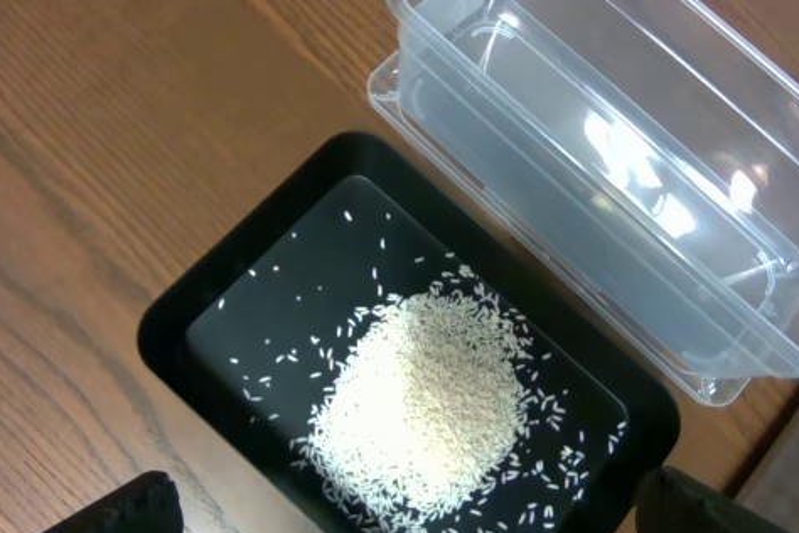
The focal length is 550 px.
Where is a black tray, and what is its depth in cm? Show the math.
Pixel: (287, 304)
Opposite edges: (305, 512), (525, 265)
Apparent size = √((525 - 305)² + (512 - 265)²) = 331 px
True size ≈ 20.2 cm
Depth = focal length · true size / apparent size = 550 · 20.2 / 331 = 33.6 cm
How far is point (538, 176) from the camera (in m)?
0.313
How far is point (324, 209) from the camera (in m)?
0.358
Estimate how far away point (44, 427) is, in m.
0.311
